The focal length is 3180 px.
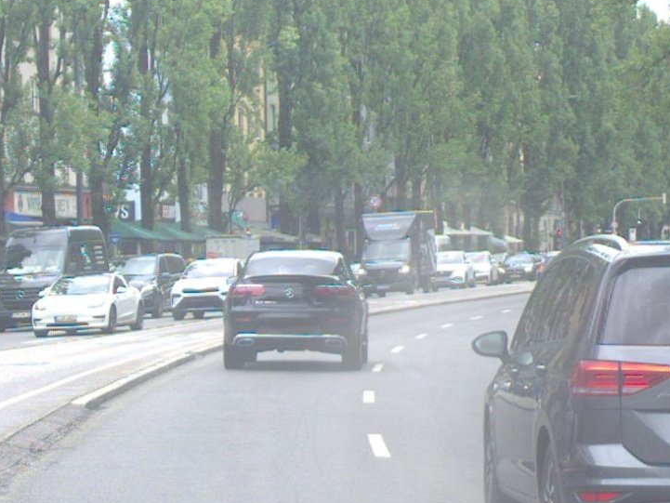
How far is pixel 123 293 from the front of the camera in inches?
2864

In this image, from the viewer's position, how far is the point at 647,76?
6634 centimetres

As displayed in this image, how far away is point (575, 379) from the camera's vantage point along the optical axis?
1560 cm

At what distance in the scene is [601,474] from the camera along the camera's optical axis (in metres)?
14.8

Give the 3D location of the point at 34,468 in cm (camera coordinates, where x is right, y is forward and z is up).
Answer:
(-210, 2219, -150)

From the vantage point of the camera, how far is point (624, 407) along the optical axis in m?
14.7

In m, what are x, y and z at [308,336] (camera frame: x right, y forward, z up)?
(-0.36, 41.81, -1.10)

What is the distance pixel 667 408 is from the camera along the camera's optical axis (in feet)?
48.4

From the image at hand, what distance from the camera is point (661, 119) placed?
66370mm

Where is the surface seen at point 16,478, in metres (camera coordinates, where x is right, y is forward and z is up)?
(-2.12, 21.11, -1.50)

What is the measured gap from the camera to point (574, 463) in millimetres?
15757

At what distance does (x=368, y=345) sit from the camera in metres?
42.0
